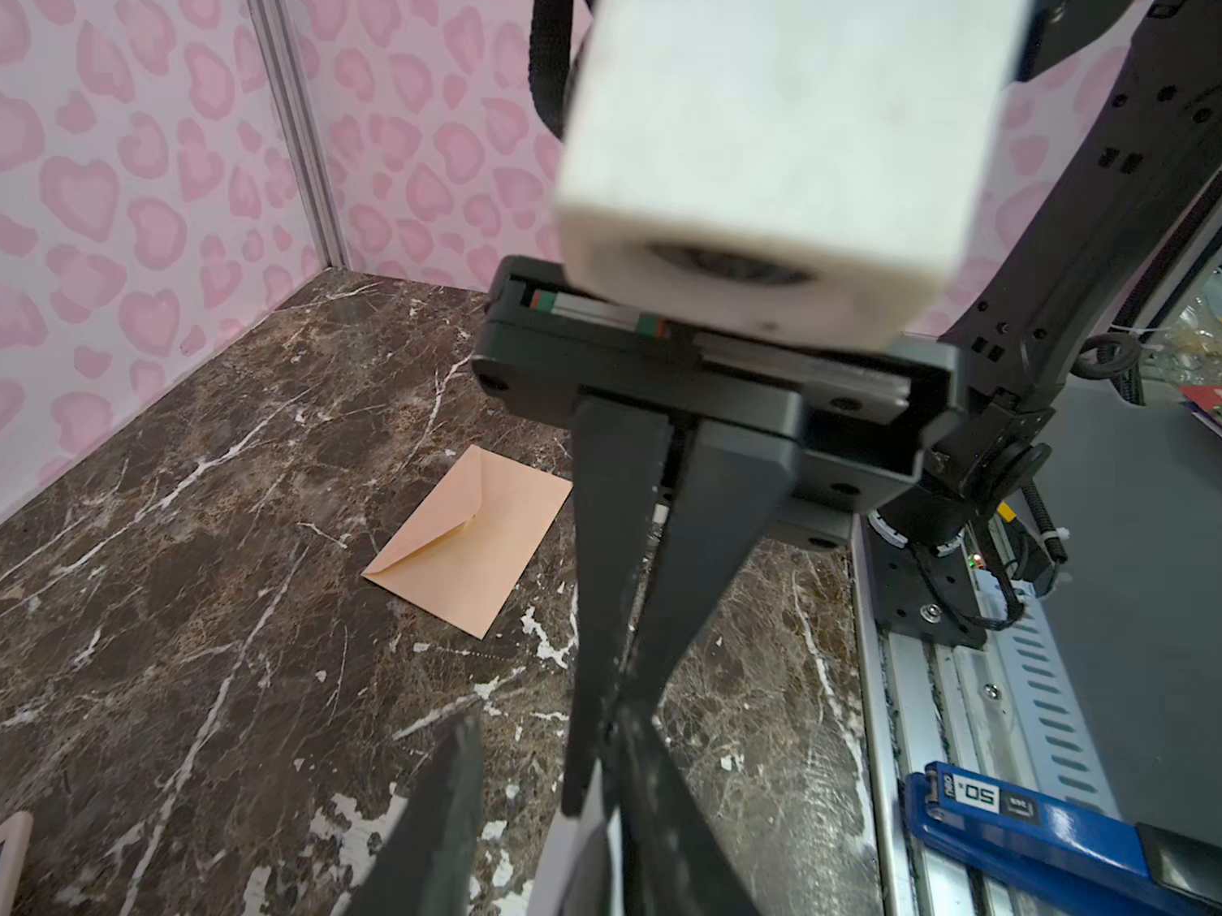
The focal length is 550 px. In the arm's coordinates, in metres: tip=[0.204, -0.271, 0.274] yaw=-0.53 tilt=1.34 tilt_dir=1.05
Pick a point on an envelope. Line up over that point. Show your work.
Envelope: at (471, 545)
Spot straight below the gripper: below the picture
Error right in the picture: about -0.063 m
Error up in the picture: about 0.252 m
Picture right, in the arm's axes = (cos(yaw), sin(yaw)) = (cos(-0.53), sin(-0.53)) = (0.863, -0.506)
Picture up, in the arm's axes = (-sin(yaw), cos(yaw)) = (0.506, 0.863)
Move = error right * picture right + error up * picture up = -0.063 * (0.863, -0.506) + 0.252 * (0.506, 0.863) = (0.073, 0.249) m
Goal = tip + move = (0.204, -0.271) + (0.073, 0.249) = (0.277, -0.022) m
Distance to move = sqrt(0.073^2 + 0.249^2) = 0.259 m
Already lined up (within 0.02 m)? 0.259 >= 0.02, so no
